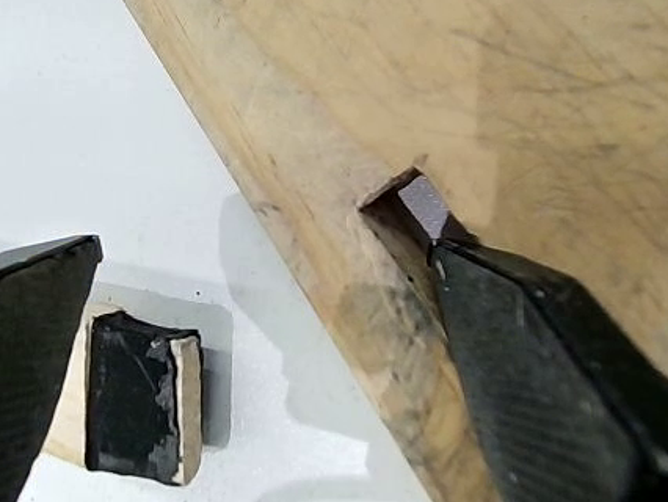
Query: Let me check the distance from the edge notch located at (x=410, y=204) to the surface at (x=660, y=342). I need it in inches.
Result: Somewhere around 1.9 in.
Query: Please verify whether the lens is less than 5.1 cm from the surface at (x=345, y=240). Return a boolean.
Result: false
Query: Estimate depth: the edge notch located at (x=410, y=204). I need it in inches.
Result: Approximately 4.1 in.
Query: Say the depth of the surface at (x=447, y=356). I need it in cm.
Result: That's 9.2 cm.
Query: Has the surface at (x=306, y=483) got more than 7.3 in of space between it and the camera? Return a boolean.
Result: false
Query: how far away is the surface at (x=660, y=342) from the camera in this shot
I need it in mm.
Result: Somewhere near 88 mm.
